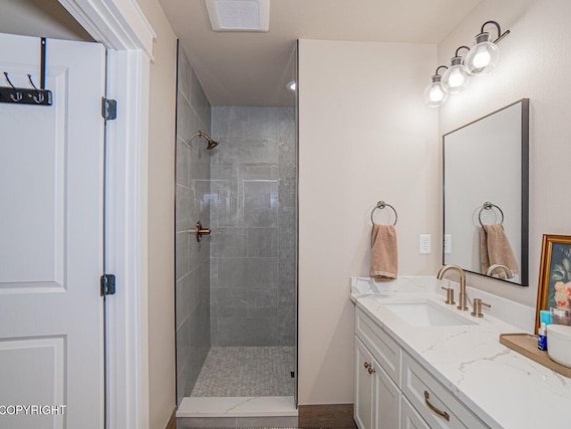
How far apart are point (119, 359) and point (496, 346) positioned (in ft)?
5.14

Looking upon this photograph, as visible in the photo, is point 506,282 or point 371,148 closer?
point 506,282

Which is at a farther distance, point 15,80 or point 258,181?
point 258,181

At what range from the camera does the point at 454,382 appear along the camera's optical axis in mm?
897

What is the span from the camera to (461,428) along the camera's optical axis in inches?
34.5

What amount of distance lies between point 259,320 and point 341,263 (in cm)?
156

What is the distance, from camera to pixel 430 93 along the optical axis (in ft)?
5.79

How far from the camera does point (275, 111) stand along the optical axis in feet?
10.3

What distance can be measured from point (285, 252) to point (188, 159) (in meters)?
1.44

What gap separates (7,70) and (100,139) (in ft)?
1.41

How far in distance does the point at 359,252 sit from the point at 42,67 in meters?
1.88

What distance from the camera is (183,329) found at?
6.81 ft

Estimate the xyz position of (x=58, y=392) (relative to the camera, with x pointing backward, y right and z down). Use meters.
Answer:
(-1.21, -0.95, 0.75)

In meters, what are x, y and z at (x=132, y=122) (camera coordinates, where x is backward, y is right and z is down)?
(-1.31, -0.69, -0.42)

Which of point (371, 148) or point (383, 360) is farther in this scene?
point (371, 148)

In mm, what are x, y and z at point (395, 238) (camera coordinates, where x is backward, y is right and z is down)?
(-1880, 698, 153)

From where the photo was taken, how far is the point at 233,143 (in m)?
3.09

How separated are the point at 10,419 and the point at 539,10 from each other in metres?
2.75

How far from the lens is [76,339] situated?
4.02 ft

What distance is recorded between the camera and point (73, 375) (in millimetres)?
1223

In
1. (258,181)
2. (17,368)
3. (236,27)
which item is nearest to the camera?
(17,368)

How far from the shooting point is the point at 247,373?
8.34 ft

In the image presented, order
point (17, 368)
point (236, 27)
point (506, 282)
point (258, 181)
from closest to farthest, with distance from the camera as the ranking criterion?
1. point (17, 368)
2. point (506, 282)
3. point (236, 27)
4. point (258, 181)
